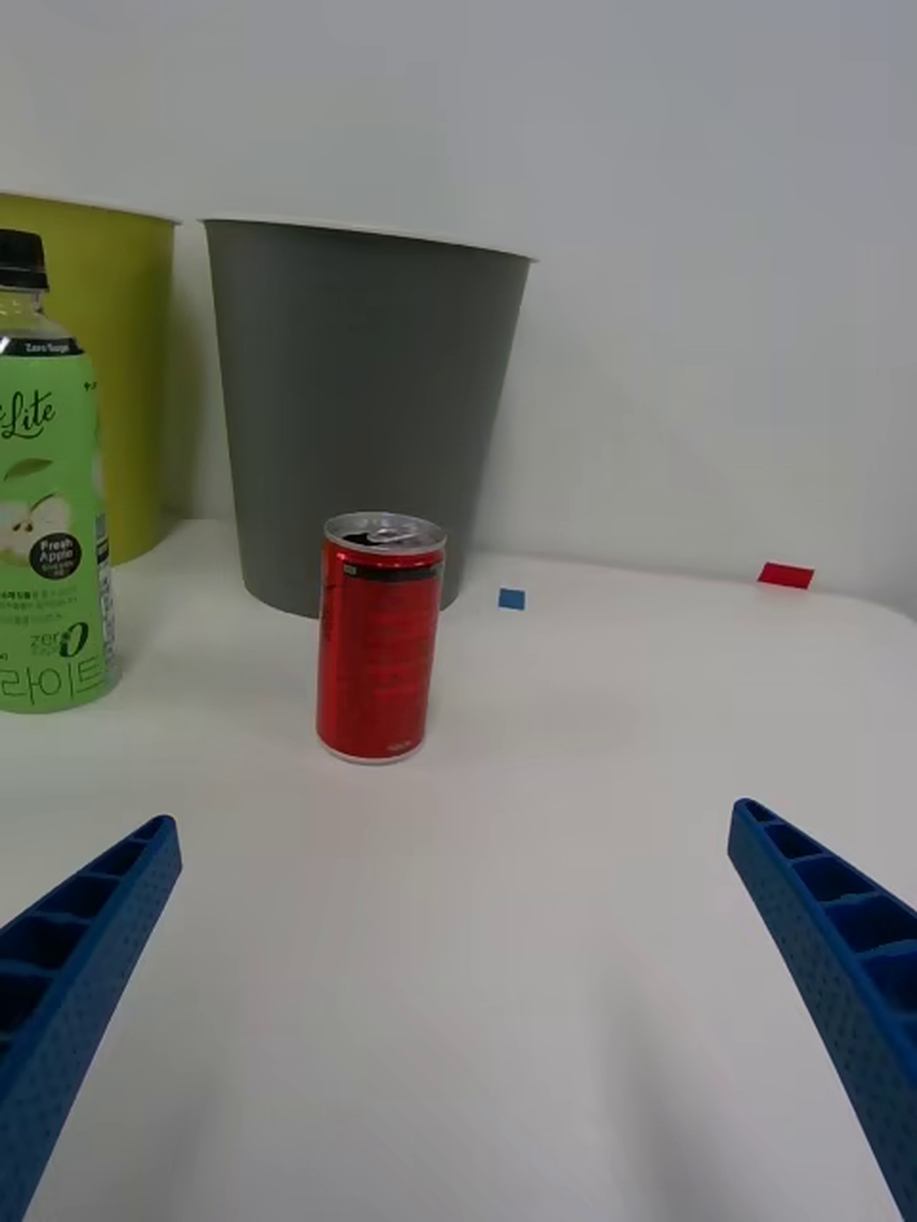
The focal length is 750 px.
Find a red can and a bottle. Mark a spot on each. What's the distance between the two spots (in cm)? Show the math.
Red can: pixel (381, 592), depth: about 30.6 cm
Bottle: pixel (56, 579), depth: about 32.9 cm
Difference in the image plane: about 14.6 cm
Depth difference = 32.9 - 30.6 = 2.3 cm
Total distance = sqrt(difference in the image plane^2 + depth difference^2) = sqrt(14.6^2 + 2.3^2) = 14.8 cm
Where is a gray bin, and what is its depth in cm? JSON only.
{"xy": [333, 371], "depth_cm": 40.9}
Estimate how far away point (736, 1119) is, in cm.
20.9
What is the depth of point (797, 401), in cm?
59.5
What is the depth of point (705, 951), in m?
0.264
